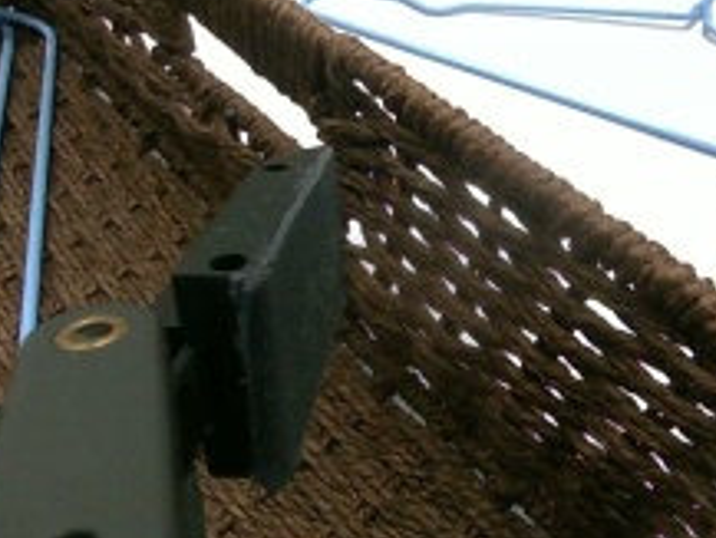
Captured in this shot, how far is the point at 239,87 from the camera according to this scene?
0.345m

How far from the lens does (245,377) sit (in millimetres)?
83

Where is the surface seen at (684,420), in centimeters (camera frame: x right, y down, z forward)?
(6.7, 3.1, 13.8)

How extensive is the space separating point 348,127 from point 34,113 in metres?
0.192

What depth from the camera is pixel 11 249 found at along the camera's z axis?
28.4cm

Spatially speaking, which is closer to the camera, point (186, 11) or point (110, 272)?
point (186, 11)

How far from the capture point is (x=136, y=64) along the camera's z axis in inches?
10.92

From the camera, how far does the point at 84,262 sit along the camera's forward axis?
10.96 inches

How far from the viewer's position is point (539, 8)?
1.278 feet

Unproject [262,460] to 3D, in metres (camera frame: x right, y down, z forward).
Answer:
(-0.011, 0.022, 0.087)

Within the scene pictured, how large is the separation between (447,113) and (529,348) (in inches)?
2.30

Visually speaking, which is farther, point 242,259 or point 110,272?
point 110,272

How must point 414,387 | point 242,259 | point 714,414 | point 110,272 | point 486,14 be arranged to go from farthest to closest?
point 486,14 → point 110,272 → point 414,387 → point 714,414 → point 242,259

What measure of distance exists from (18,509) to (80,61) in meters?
0.319

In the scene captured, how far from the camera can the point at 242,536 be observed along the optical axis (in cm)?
21.4

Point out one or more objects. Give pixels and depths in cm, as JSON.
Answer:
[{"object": "basket wall", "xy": [516, 249], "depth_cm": 15.9}]

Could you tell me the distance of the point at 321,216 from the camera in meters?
0.104

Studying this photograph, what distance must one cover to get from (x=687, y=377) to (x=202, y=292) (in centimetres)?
9.7
